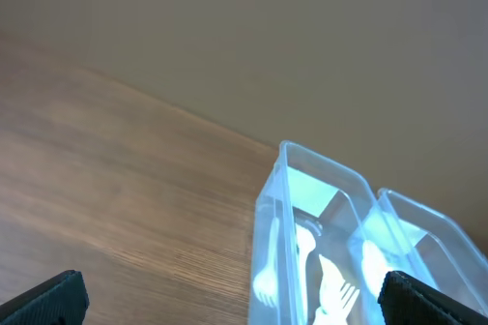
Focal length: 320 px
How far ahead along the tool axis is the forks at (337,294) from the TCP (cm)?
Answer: 19.7cm
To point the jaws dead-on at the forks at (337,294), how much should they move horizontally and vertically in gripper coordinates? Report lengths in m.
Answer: 0.118m right; 0.214m down
